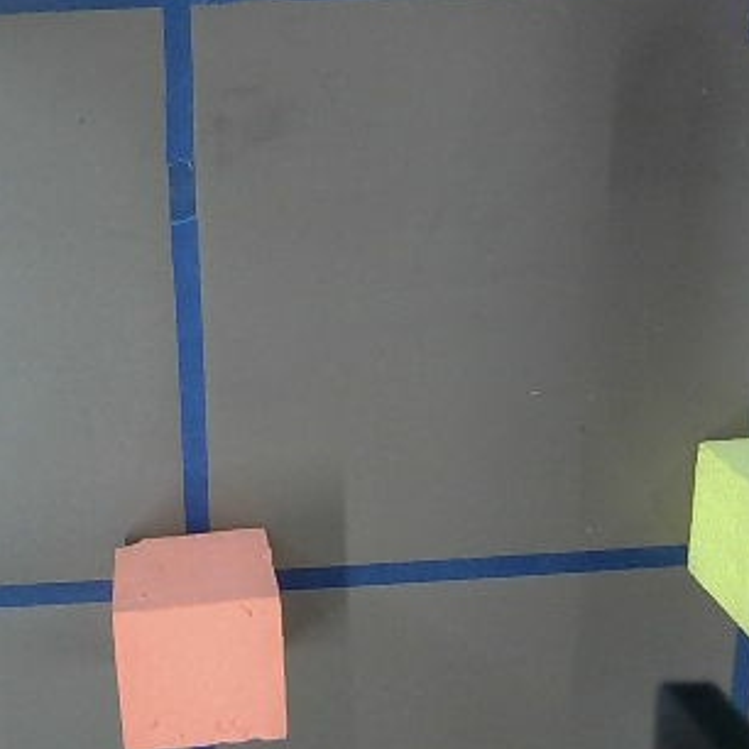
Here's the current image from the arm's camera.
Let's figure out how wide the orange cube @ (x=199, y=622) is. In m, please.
0.059

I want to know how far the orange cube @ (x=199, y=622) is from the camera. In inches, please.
16.0

